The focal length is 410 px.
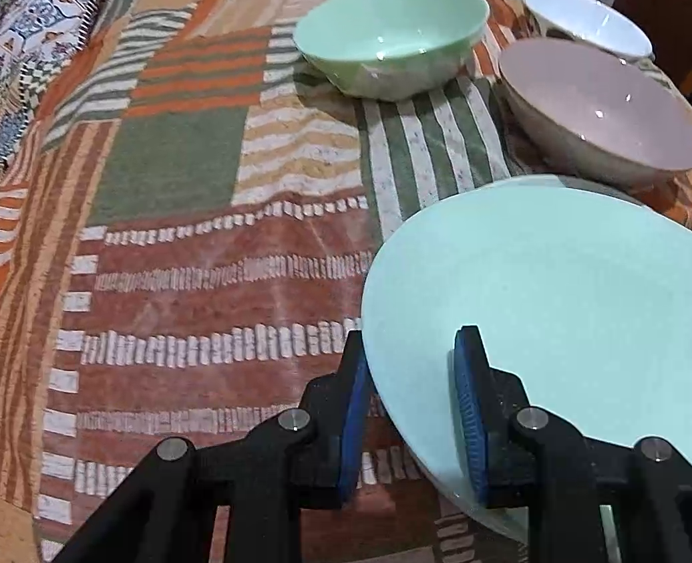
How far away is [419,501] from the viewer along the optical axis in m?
0.158

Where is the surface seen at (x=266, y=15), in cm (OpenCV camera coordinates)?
(-9.9, -28.0, 37.1)

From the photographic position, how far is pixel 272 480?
68 millimetres

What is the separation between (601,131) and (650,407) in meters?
0.228

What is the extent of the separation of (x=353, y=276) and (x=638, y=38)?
1.256 feet

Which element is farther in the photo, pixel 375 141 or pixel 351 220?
pixel 375 141

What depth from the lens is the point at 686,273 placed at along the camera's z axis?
13.9 centimetres

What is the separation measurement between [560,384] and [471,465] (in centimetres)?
6.3

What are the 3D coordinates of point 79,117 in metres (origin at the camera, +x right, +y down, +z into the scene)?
(-0.236, -0.128, 0.279)

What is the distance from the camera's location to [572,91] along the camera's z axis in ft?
0.834

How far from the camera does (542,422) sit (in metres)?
0.074

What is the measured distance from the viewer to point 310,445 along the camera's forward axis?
0.080 m

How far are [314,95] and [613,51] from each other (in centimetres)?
25.6

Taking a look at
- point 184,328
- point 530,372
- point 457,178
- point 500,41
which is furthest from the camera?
point 500,41

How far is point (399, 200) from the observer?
0.224 m

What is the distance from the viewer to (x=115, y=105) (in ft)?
0.936

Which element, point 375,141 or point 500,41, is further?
point 500,41

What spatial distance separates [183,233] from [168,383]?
8.9 cm

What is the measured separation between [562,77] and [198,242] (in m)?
0.283

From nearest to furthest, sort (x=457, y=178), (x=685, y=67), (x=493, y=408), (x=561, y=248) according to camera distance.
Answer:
(x=493, y=408), (x=561, y=248), (x=457, y=178), (x=685, y=67)

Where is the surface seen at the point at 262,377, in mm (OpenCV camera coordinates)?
(-42, 47, 194)

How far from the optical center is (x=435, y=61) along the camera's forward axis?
22.4 centimetres

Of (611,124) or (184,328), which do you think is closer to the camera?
(184,328)
